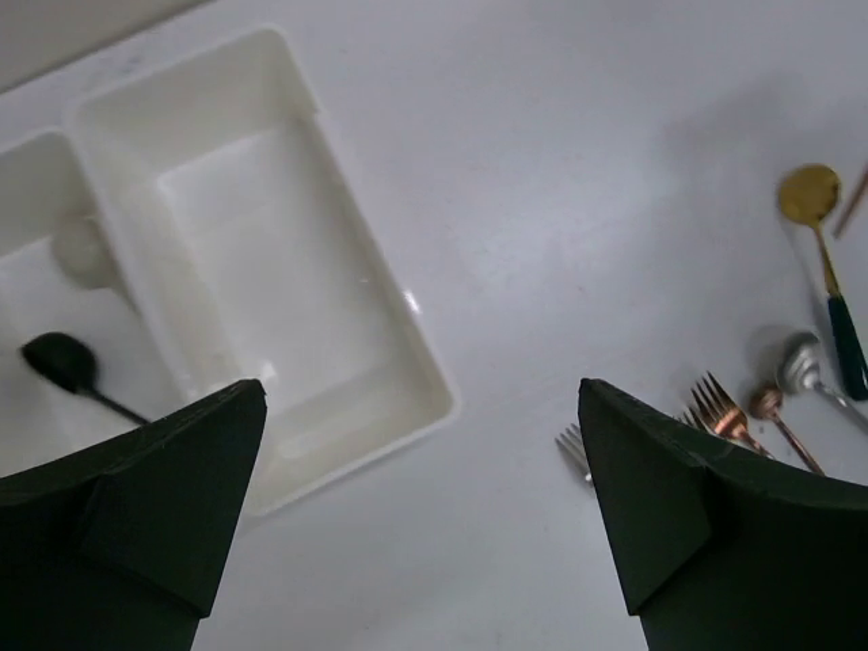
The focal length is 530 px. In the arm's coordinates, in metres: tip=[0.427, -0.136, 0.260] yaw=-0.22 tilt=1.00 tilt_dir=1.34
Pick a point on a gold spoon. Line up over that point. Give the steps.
Gold spoon: pixel (809, 193)
Where the gripper would land: (423, 391)
Gap right in the image ~ 0.302 m
Gap up in the image ~ 0.152 m
Image right, in the arm's axes = (cos(yaw), sin(yaw)) = (cos(-0.22), sin(-0.22)) = (0.976, -0.218)
Image up, in the arm's axes = (-sin(yaw), cos(yaw)) = (0.218, 0.976)
Move = gap right * image right + gap up * image up = 0.302 * (0.976, -0.218) + 0.152 * (0.218, 0.976) = (0.328, 0.083) m
Goal = tip + move = (0.427, -0.136) + (0.328, 0.083) = (0.755, -0.053) m
Length of the move = sqrt(0.328**2 + 0.083**2) = 0.338 m
Lined up to begin with (within 0.02 m)? 0.338 >= 0.02, so no
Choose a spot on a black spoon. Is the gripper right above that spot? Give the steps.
Black spoon: pixel (56, 356)
Where the gripper would land: (423, 391)
Gap right in the image ~ -0.250 m
Gap up in the image ~ 0.025 m
Image right, in the arm's axes = (cos(yaw), sin(yaw)) = (cos(-0.22), sin(-0.22)) = (0.976, -0.218)
Image up, in the arm's axes = (-sin(yaw), cos(yaw)) = (0.218, 0.976)
Move = gap right * image right + gap up * image up = -0.250 * (0.976, -0.218) + 0.025 * (0.218, 0.976) = (-0.239, 0.079) m
Goal = tip + move = (0.427, -0.136) + (-0.239, 0.079) = (0.188, -0.057) m
Length of the move = sqrt((-0.239)**2 + 0.079**2) = 0.252 m
Lined up (within 0.02 m)? 0.252 >= 0.02, so no
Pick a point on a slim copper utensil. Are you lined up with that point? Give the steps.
Slim copper utensil: pixel (766, 400)
Where the gripper would land: (423, 391)
Gap right in the image ~ 0.256 m
Gap up in the image ~ -0.009 m
Image right, in the arm's axes = (cos(yaw), sin(yaw)) = (cos(-0.22), sin(-0.22)) = (0.976, -0.218)
Image up, in the arm's axes = (-sin(yaw), cos(yaw)) = (0.218, 0.976)
Move = gap right * image right + gap up * image up = 0.256 * (0.976, -0.218) + (-0.009) * (0.218, 0.976) = (0.248, -0.065) m
Goal = tip + move = (0.427, -0.136) + (0.248, -0.065) = (0.675, -0.201) m
Length of the move = sqrt(0.248**2 + (-0.065)**2) = 0.256 m
Lined up (within 0.02 m)? 0.256 >= 0.02, so no
